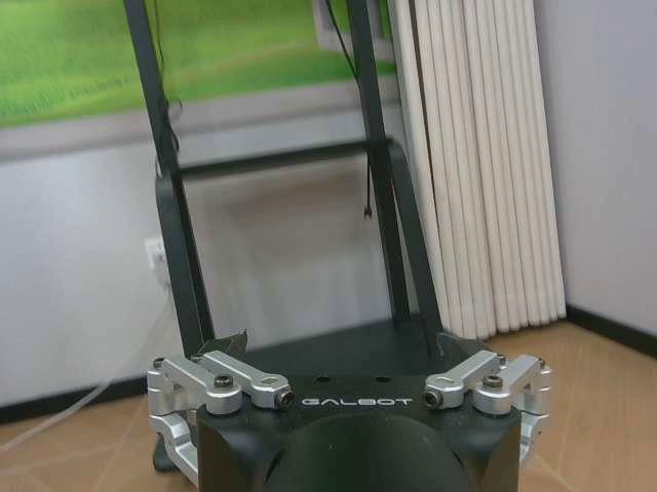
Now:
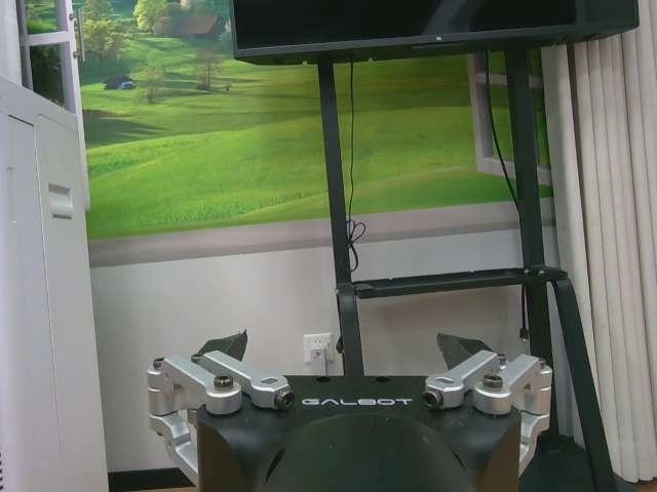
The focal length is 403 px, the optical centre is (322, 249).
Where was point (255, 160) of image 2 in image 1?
[55, 39]
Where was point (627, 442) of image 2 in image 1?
[466, 306]
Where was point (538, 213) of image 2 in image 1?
[375, 84]
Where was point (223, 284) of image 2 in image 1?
[40, 192]
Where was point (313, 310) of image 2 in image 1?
[152, 212]
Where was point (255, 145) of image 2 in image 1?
[51, 19]
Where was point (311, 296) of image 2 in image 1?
[148, 197]
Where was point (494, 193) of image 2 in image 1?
[337, 70]
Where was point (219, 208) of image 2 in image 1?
[18, 101]
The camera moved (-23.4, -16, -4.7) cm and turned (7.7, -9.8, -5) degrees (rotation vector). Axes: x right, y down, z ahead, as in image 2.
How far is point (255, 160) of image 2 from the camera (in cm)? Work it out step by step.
Same point in image 1: (55, 39)
Lens distortion: small
Without the rotation = (55, 39) rotated by (-7.7, 9.8, 5) degrees = (170, 102)
Disparity in x = 170 − 255 = -85 px
Pixels from centre = 170 − 322 = -152 px
Depth = (focal length × move right − pixels from centre × move ahead) ÷ disparity = (403 × (-23.4) − (-152) × (-4.7)) ÷ (-85) = (-9430.2 − 714.4) ÷ (-85) = -10144.6 ÷ (-85) = 119.3 cm
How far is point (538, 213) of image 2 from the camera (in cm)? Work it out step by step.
Same point in image 1: (375, 84)
Lens distortion: small
Without the rotation = (375, 84) rotated by (-7.7, 9.8, 5) degrees = (455, 147)
Disparity in x = 455 − 538 = -83 px
Pixels from centre = 455 − 322 = 133 px
Depth = (focal length × move right − pixels from centre × move ahead) ÷ disparity = (403 × (-23.4) − 133 × (-4.7)) ÷ (-83) = (-9430.2 − (-625.1)) ÷ (-83) = -8805.1 ÷ (-83) = 106.1 cm
